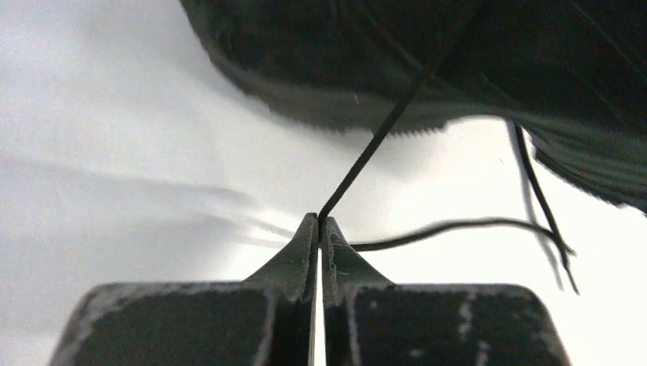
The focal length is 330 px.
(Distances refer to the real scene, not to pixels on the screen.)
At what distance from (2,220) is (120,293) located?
0.185 m

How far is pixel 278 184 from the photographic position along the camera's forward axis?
183 mm

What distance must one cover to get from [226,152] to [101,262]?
0.274ft

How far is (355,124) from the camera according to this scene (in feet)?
0.615

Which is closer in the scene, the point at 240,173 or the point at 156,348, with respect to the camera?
the point at 156,348

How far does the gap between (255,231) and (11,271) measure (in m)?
0.116

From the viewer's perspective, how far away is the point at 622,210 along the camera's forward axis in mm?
220

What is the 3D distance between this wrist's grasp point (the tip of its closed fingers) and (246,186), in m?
0.053

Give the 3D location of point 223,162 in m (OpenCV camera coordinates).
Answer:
(-0.056, -0.012, 0.179)

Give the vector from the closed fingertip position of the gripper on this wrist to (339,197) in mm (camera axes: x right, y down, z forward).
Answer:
(10, -10, 39)

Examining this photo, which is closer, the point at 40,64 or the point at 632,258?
the point at 40,64

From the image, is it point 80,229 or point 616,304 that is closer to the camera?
point 80,229

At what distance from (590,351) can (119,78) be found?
0.324 m

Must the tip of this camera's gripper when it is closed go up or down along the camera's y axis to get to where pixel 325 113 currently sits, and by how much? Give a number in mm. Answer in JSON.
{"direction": "up", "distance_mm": 57}

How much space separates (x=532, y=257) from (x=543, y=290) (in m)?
0.022

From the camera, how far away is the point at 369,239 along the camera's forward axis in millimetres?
189

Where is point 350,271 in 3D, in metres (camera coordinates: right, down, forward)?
(0.006, 0.022, 0.084)

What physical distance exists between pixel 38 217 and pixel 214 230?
0.278 feet

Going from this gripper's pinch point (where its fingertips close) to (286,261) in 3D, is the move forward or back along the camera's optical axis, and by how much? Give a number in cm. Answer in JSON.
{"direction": "back", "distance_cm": 5.9}

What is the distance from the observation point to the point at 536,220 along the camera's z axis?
20.9 cm

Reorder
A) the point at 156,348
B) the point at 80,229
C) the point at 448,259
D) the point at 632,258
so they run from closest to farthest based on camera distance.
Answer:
the point at 156,348, the point at 80,229, the point at 448,259, the point at 632,258

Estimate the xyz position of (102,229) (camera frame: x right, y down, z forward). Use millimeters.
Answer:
(-114, 23, 165)

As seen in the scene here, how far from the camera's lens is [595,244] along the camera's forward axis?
0.705ft

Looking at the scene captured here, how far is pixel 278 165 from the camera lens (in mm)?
184

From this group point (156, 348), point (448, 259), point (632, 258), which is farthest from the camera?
point (632, 258)

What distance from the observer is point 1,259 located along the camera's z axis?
157 mm

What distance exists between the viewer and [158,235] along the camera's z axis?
0.170 meters
